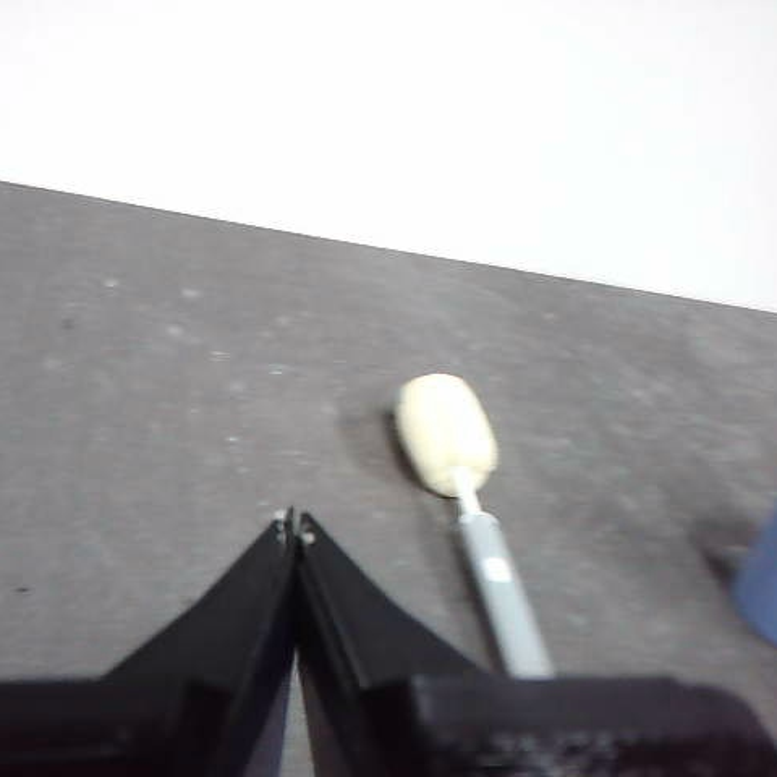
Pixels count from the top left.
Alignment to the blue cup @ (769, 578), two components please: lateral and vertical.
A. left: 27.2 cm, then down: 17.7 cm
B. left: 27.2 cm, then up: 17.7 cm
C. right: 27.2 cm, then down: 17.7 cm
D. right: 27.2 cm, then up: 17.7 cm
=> C
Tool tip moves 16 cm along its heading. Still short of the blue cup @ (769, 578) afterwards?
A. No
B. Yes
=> B
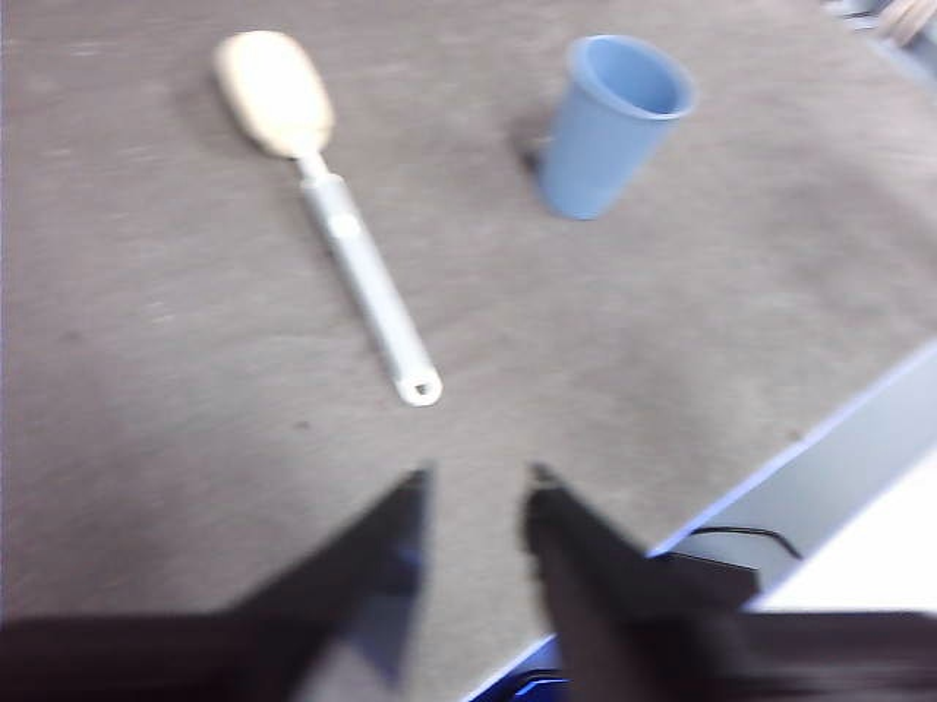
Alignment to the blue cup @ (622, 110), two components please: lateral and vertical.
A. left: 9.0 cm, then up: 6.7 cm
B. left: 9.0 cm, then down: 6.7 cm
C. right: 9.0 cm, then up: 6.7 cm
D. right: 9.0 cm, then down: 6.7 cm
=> C
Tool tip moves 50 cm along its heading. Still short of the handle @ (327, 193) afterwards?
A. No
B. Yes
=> A
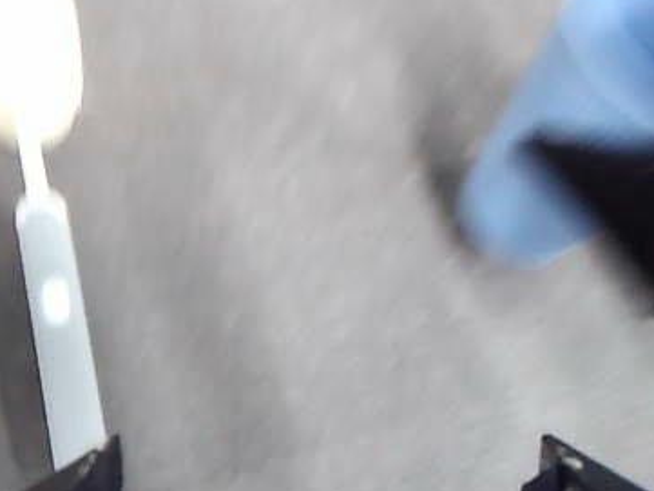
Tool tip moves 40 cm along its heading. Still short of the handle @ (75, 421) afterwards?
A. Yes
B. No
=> B
